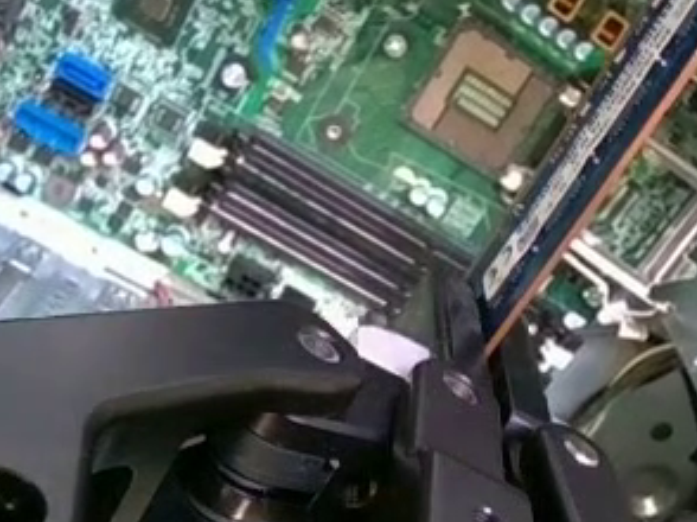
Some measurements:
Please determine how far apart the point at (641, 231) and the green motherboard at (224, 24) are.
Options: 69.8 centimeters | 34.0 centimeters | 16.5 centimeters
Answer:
16.5 centimeters
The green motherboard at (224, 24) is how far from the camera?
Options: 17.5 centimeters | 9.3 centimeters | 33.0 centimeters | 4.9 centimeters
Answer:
33.0 centimeters
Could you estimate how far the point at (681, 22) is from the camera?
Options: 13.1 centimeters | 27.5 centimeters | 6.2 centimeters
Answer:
13.1 centimeters
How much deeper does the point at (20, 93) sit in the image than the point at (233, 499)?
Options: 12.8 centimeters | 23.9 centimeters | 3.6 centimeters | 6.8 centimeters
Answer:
23.9 centimeters
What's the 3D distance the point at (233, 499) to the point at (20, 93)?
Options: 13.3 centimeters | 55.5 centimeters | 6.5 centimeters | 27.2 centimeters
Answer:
27.2 centimeters
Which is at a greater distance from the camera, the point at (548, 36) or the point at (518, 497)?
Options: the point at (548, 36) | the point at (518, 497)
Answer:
the point at (548, 36)
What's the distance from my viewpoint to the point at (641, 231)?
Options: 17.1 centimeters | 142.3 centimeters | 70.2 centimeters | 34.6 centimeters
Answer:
34.6 centimeters
